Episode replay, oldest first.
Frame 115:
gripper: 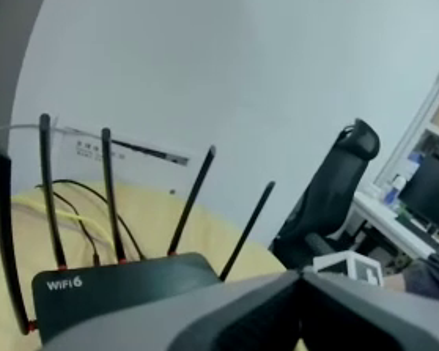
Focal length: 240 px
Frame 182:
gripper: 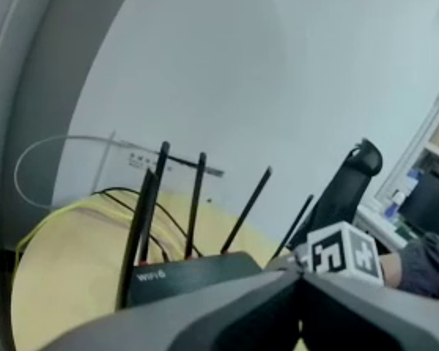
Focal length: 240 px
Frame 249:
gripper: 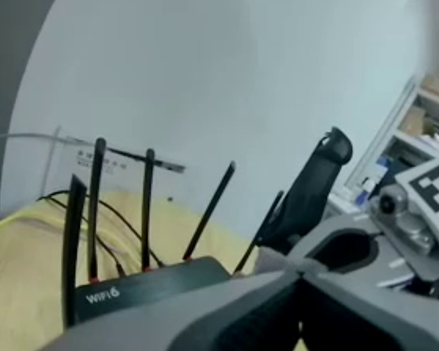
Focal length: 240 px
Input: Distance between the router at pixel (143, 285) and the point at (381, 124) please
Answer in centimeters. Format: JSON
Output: {"estimate_cm": 193.9}
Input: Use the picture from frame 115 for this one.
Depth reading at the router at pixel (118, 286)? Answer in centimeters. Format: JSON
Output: {"estimate_cm": 28.0}
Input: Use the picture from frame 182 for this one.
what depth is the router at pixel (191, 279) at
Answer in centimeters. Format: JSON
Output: {"estimate_cm": 33.9}
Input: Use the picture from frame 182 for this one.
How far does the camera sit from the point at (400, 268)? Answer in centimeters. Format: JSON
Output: {"estimate_cm": 24.4}
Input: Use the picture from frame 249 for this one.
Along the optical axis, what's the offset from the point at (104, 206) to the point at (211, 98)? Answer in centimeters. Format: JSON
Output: {"estimate_cm": 8.0}
